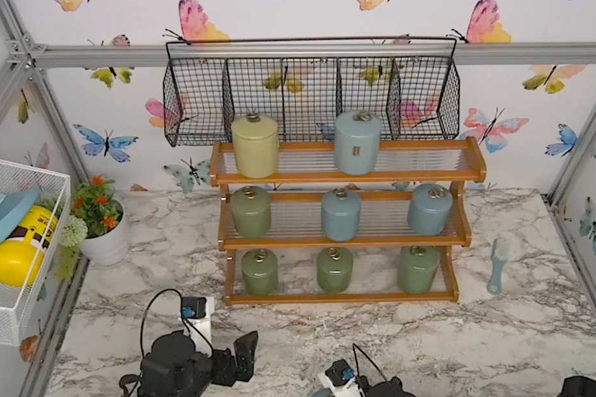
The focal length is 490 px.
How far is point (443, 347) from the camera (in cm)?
97.8
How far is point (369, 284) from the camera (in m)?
1.073
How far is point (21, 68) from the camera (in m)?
0.919
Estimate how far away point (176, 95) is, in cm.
100.5
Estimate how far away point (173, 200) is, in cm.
123.7
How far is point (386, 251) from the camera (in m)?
1.134
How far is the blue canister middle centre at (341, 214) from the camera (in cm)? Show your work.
Actual span ~ 10.5 cm
Opposite edges: (341, 187), (341, 241)
Span in pixels = 241 - 187 = 54 px
Distance from the camera = focal length * actual span / span in pixels = 490 * 10.5 / 54 = 95.3 cm
